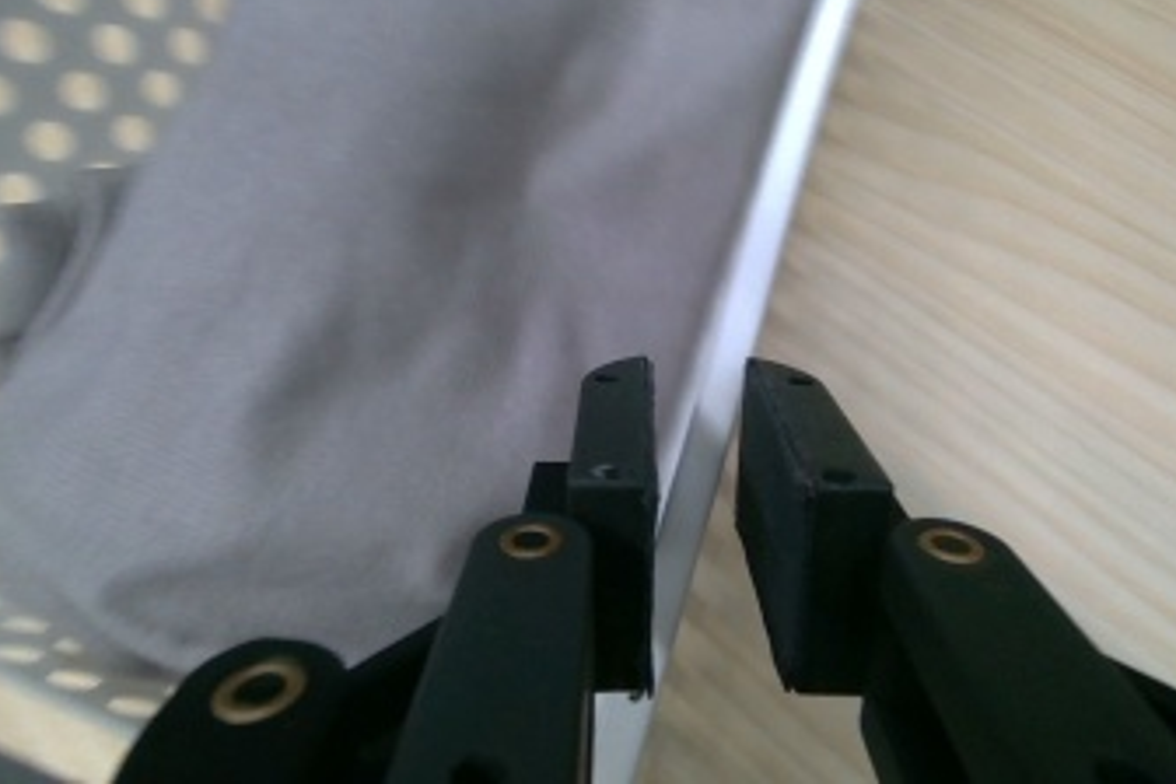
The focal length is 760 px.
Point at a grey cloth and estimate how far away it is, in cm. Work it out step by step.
Pixel: (421, 229)
Opposite edges: (128, 190), (678, 377)
Span in the image = sqrt((678 - 128)^2 + (377 - 190)^2) = 581 px
Physical span: about 15.4 cm
Distance = focal length * physical span / span in the image = 760 * 15.4 / 581 = 20.1 cm
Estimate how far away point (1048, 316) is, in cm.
18.8
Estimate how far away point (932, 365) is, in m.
0.188
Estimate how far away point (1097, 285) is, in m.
0.189
